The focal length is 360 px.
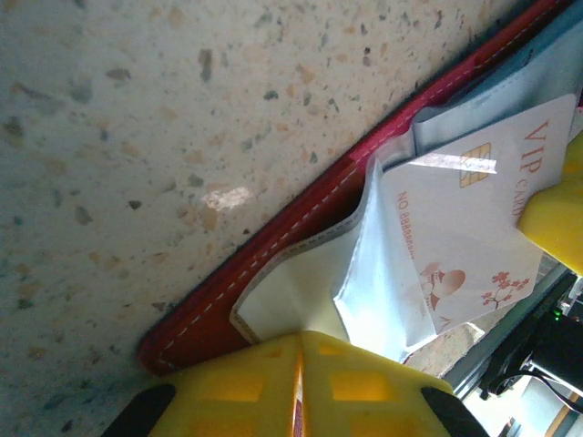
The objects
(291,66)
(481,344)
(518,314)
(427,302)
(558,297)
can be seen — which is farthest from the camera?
(558,297)

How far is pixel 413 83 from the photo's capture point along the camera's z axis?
0.274 feet

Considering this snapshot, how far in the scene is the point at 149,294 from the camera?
2.40 inches

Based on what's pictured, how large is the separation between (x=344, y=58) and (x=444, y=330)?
11.0cm

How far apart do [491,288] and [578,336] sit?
31.4 cm

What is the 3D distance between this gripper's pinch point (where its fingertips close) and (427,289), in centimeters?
5.0

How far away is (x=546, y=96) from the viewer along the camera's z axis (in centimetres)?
9.5

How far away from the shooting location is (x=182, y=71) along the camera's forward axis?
0.050m

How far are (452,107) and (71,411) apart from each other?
0.327 ft

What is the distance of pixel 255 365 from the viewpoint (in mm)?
70

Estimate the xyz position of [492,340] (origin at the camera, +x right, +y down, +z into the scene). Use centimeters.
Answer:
(16.6, 10.2, 29.0)

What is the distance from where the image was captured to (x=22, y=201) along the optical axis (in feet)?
0.143

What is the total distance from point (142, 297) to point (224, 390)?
23mm

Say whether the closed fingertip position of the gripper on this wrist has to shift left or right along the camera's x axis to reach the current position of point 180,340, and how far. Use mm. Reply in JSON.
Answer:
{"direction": "left", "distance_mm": 22}

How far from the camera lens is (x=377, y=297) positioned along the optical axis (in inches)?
3.93

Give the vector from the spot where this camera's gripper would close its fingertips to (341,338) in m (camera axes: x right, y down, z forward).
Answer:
(0.013, -0.001, 0.005)

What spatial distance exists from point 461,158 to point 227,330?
71 mm

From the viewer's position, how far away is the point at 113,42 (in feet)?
0.141

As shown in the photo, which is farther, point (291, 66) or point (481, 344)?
point (481, 344)

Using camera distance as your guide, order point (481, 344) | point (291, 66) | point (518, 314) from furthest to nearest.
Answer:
point (518, 314) → point (481, 344) → point (291, 66)

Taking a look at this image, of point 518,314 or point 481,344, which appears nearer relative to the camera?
point 481,344

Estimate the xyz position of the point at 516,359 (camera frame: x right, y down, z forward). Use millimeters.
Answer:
(228, 143, 355)

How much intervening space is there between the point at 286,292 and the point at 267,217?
0.019 meters

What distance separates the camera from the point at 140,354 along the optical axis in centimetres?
6.4

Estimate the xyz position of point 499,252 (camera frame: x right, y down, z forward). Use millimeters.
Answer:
(70, 12, 118)

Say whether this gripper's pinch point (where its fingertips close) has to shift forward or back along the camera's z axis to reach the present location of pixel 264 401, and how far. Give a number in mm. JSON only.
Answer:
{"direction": "back", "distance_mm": 35}

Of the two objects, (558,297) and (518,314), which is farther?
(558,297)
